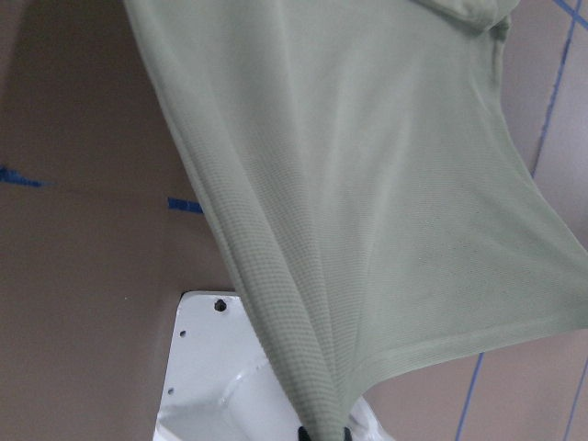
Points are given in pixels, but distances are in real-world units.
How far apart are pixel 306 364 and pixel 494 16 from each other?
20.82 inches

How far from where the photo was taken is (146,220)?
0.385 metres

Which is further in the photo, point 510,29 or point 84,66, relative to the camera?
point 510,29

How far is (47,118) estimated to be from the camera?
0.333m

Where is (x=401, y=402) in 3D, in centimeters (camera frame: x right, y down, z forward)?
(13.9, 23.4, 55.6)

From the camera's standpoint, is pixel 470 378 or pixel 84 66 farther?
pixel 470 378

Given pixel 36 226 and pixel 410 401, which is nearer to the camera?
pixel 36 226

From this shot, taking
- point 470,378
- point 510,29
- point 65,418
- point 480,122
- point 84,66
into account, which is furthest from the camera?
point 470,378

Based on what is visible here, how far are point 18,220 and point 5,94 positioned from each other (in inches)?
3.78

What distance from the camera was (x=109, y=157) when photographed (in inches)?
14.22

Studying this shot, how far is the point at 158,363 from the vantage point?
1.361 feet

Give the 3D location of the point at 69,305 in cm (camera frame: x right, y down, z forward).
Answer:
(-19.2, 7.0, 36.5)

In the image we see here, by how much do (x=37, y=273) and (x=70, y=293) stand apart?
0.031m

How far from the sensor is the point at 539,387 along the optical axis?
74.8 cm

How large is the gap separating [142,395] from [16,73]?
0.302m

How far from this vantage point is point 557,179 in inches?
27.95

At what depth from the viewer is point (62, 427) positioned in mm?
381

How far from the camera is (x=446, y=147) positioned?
0.501 meters

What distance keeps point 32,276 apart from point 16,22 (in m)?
0.194

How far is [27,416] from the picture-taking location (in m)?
0.364

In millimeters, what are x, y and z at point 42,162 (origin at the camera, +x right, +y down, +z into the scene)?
(-199, -48, 337)

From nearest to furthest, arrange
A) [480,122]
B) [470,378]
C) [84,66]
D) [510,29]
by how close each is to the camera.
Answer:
[84,66], [480,122], [510,29], [470,378]

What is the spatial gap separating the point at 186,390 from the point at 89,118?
26.3 centimetres
